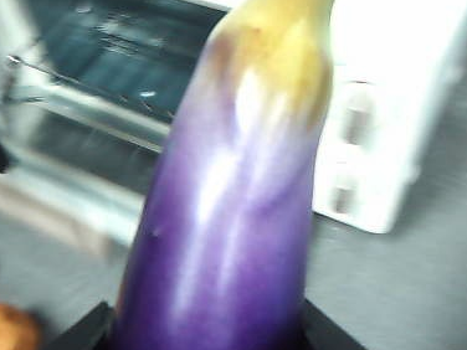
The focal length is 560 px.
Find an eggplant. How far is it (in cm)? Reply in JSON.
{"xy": [225, 258], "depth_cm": 8.7}
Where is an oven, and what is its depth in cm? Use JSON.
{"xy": [385, 111], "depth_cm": 32.7}
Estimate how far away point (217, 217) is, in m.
0.088
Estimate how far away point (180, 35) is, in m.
0.559
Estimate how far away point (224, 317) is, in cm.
8.7
